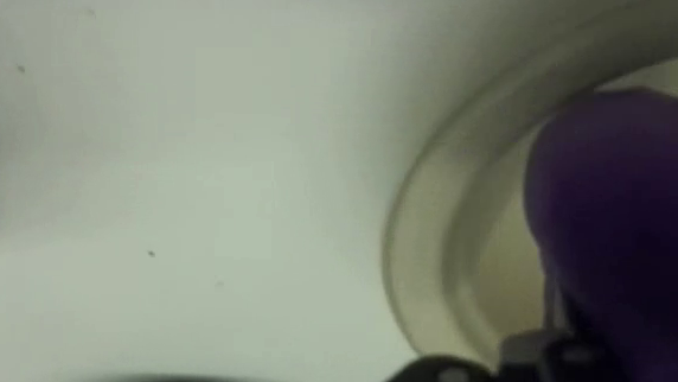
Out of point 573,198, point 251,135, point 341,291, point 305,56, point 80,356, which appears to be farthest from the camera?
point 80,356

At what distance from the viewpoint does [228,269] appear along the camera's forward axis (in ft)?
0.876

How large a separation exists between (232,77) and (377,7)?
0.135 ft

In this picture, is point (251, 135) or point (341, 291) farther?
point (341, 291)

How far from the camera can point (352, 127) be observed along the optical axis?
0.718ft

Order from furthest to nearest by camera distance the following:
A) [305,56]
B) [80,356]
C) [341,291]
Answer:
[80,356] → [341,291] → [305,56]

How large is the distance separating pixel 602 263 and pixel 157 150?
0.433ft

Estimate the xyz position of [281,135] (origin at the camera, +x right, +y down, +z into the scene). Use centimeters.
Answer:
(-1.4, -1.4, 22.4)

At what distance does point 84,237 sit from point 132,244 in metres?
0.013

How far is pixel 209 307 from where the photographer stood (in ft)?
0.925

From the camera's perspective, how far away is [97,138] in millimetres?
234

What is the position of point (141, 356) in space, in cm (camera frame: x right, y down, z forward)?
(-6.5, 5.6, 30.7)

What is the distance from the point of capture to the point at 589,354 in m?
0.122

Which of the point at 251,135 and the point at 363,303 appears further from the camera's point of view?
the point at 363,303

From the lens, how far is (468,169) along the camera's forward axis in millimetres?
183

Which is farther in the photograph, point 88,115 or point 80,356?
point 80,356

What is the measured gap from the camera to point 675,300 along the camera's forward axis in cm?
13.3

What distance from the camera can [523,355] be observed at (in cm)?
13.7

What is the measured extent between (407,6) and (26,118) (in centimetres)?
10.2

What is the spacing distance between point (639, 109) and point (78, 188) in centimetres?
15.8

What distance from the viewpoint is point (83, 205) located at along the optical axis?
0.254m

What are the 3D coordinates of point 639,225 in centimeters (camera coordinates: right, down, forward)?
(5.0, 0.6, 13.9)

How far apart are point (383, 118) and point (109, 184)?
0.259ft
